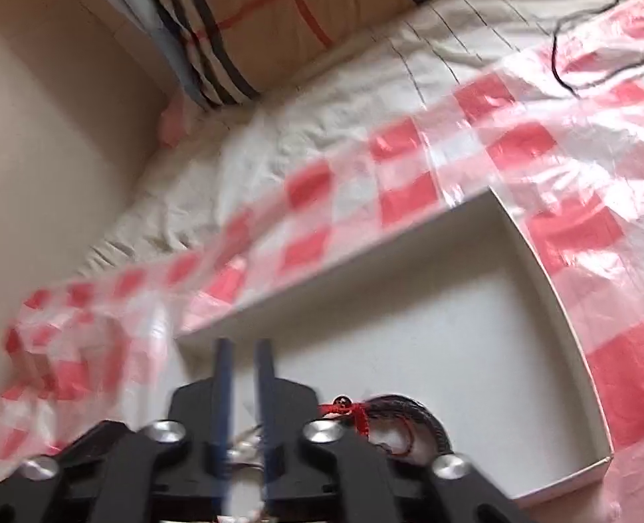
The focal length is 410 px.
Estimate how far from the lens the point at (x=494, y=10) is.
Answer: Estimated at 495 mm.
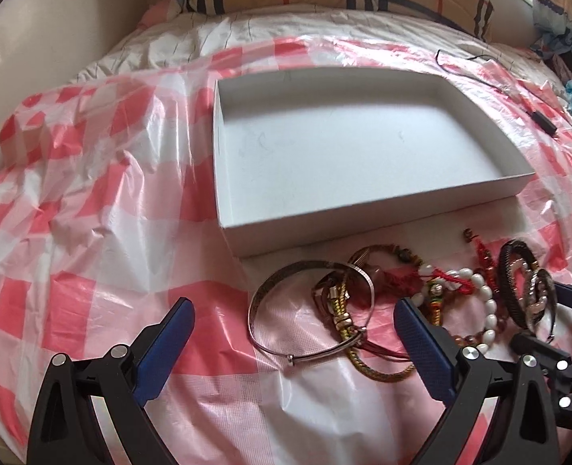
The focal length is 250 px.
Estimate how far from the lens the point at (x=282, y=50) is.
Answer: Estimated at 342 mm.
